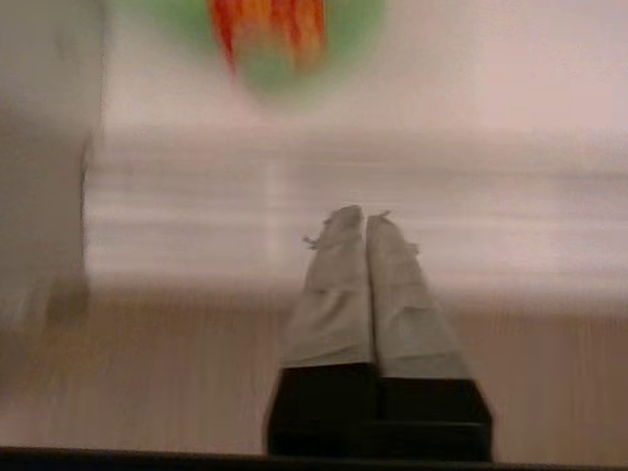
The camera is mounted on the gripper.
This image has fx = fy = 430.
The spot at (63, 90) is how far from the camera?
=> Its depth is about 0.254 m.
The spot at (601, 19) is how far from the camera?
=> Its depth is about 0.297 m.
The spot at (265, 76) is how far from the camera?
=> Its depth is about 0.297 m.
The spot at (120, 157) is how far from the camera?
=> Its depth is about 0.303 m.
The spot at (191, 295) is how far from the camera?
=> Its depth is about 0.371 m.
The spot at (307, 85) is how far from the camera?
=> Its depth is about 0.297 m.
